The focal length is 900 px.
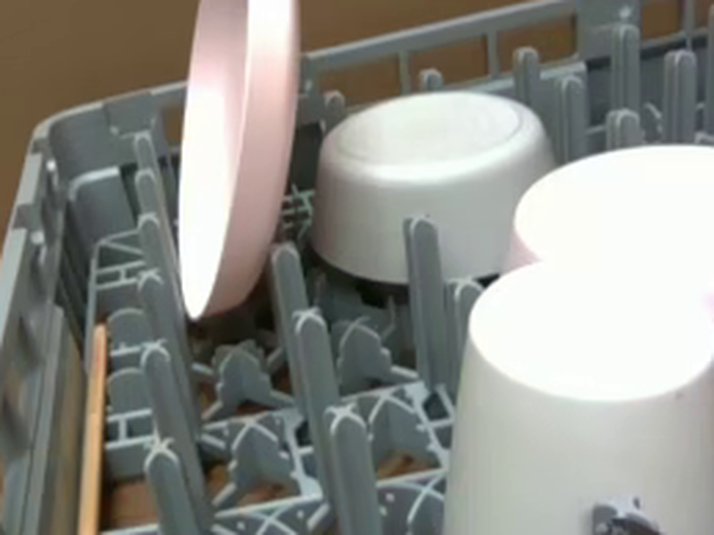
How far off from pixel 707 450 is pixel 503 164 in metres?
0.17

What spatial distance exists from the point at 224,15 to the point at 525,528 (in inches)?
11.65

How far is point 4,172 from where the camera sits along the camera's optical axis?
595mm

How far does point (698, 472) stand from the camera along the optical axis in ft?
0.78

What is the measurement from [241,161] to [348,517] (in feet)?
0.42

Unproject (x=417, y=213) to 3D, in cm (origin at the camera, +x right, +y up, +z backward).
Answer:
(2.3, 2.3, -38.7)

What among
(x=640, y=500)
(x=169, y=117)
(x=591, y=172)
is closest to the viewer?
(x=640, y=500)

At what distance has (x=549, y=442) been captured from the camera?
0.751ft

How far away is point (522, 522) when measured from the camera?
242mm

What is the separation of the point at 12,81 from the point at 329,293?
0.943 feet

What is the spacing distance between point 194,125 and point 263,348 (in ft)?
0.42

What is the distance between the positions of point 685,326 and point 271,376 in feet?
0.73

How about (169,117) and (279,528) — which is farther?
(169,117)

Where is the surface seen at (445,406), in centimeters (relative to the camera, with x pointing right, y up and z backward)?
(3.3, -5.6, -38.1)

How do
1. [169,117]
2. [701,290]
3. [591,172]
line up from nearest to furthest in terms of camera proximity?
[701,290], [591,172], [169,117]

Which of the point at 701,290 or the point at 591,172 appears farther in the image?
the point at 591,172

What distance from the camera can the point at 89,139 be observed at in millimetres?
514

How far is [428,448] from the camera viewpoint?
358mm

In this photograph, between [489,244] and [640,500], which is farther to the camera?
[489,244]

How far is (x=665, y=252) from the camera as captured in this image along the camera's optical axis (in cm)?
31.1

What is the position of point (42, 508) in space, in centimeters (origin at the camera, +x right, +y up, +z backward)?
(-10.4, -8.1, -28.6)

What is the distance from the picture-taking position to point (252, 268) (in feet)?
1.13

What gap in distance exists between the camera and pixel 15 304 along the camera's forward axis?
322 mm
